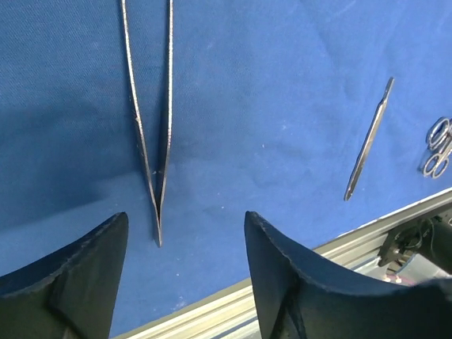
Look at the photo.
The separation between the fingertips and the thin silver tweezer at pixel (157, 192) measures 0.035 m.
Compared with the jaws, the thin silver instrument at pixel (381, 109) is off to the right.
In the gripper's forward direction, the gap from the tips to the thin silver instrument at pixel (381, 109) measures 0.120 m.
